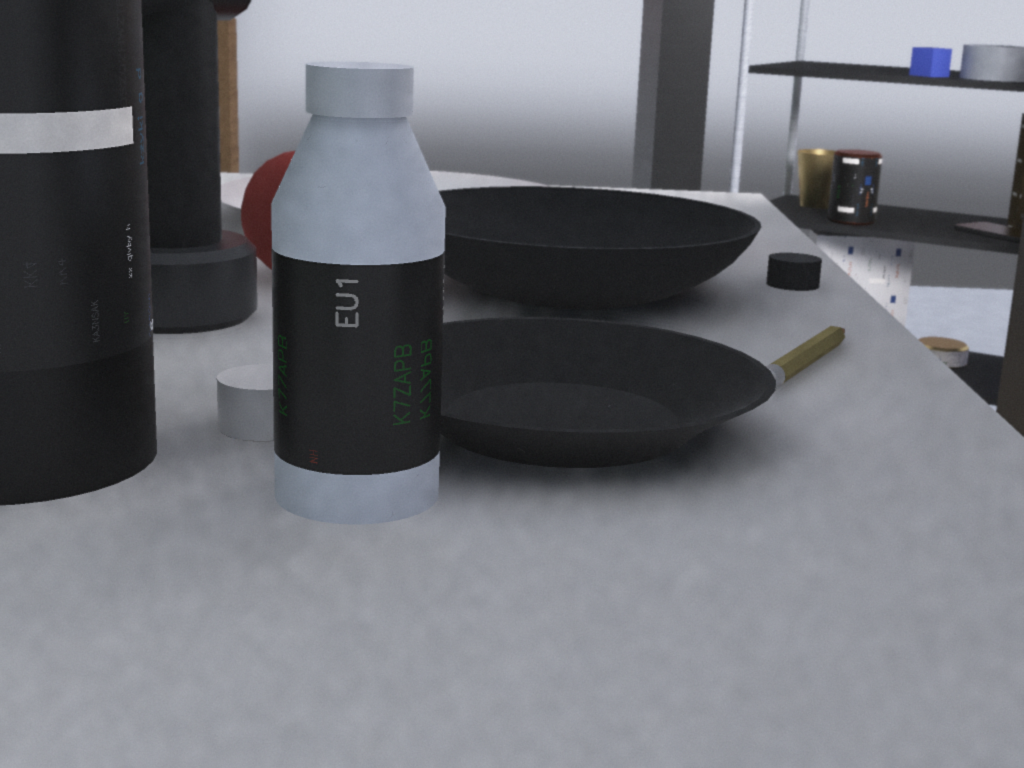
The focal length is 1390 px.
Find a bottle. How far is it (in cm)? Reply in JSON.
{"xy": [357, 304], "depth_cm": 38.0}
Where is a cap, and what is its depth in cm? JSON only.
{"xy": [794, 271], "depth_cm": 72.6}
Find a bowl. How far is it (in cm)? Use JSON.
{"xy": [587, 227], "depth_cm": 77.5}
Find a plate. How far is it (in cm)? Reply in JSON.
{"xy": [588, 389], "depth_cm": 52.4}
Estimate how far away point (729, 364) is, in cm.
51.0
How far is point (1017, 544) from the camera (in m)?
0.403
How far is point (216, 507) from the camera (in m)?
0.407
